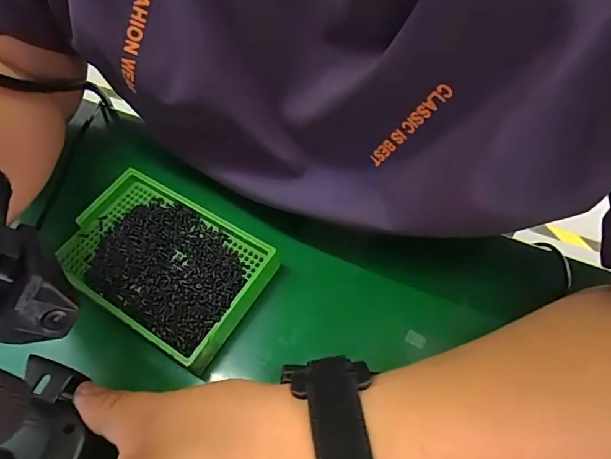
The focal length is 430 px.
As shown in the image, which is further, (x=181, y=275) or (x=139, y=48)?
(x=181, y=275)

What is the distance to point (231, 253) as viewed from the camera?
293 mm

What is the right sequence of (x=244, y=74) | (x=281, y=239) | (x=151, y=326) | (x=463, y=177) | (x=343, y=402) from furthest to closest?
(x=281, y=239)
(x=151, y=326)
(x=244, y=74)
(x=463, y=177)
(x=343, y=402)

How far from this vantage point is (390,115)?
0.206 m

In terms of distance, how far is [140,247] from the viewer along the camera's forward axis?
0.946 ft

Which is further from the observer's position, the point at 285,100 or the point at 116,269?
the point at 116,269

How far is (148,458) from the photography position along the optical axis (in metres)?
0.164

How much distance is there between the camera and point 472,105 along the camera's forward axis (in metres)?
0.178

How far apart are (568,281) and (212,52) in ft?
0.836

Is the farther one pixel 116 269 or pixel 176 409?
pixel 116 269

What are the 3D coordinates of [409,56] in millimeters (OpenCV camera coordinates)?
(43, -71, 176)

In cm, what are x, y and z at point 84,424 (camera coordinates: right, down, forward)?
(-10.4, 9.1, 20.0)

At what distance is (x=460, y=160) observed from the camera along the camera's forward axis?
19.4cm

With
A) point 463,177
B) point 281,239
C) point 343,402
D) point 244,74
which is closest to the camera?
point 343,402

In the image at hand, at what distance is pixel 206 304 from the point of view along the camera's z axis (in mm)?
267

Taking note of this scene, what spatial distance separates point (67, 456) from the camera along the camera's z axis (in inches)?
7.66

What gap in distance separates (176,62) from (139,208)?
123 mm

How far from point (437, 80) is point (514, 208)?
3.03 inches

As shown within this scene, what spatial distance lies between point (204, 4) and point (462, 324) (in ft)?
0.779

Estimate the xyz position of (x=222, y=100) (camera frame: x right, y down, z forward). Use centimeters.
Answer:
(-4.7, -7.3, 24.1)

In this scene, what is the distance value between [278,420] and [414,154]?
0.137 meters

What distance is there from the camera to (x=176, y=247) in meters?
0.297
